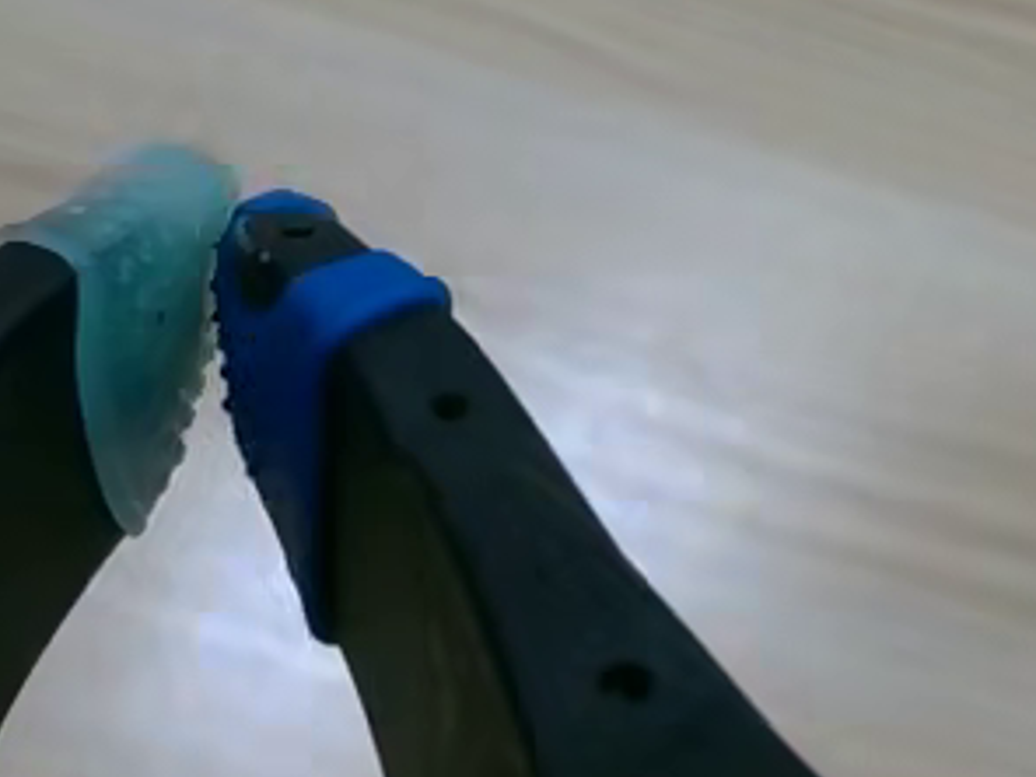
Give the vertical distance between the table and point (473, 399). around 14.3cm
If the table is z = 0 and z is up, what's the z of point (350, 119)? around 0.0cm
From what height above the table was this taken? around 22.2cm
